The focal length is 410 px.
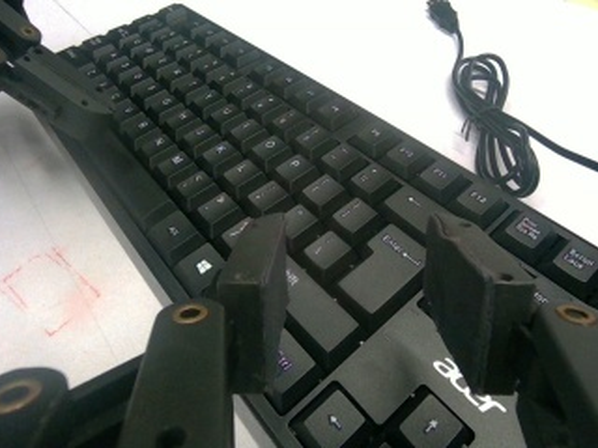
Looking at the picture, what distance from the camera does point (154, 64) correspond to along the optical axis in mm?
252

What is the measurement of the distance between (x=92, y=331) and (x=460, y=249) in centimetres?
14.5

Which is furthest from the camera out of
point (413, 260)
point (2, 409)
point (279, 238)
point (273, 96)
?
point (273, 96)

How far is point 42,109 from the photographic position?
18.4cm

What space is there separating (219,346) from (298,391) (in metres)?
0.070

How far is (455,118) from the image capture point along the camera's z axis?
8.97 inches

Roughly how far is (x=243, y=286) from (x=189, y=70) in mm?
212

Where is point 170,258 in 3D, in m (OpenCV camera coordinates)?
(-0.049, 0.013, 0.160)

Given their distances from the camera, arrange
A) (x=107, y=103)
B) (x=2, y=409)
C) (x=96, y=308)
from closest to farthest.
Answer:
(x=2, y=409)
(x=96, y=308)
(x=107, y=103)

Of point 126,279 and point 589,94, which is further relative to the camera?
point 589,94

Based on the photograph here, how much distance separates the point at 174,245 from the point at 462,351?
117 mm

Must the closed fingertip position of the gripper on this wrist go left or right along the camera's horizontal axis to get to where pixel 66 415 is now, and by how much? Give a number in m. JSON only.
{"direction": "left", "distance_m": 0.047}

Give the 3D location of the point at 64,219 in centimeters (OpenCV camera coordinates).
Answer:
(-11.4, -0.2, 20.3)

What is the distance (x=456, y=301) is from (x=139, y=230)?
13.7cm

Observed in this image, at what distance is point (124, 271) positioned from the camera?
18.0cm

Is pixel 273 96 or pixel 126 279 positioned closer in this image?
pixel 126 279

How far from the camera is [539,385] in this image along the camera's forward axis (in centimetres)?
6.6

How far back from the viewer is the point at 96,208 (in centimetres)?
20.6

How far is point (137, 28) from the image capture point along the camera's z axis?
11.38 inches

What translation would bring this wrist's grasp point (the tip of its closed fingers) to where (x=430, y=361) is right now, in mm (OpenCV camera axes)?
(27, 35, 13)

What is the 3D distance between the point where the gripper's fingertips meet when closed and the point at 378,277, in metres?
0.034

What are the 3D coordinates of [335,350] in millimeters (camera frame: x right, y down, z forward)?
(12, 40, 128)

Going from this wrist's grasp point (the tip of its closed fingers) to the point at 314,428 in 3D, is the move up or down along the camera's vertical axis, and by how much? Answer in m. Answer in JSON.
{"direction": "down", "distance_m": 0.050}

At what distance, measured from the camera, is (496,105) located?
0.218m

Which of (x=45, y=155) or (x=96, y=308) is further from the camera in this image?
(x=45, y=155)

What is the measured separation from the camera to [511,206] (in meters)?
0.158

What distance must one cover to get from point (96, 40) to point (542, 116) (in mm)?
291
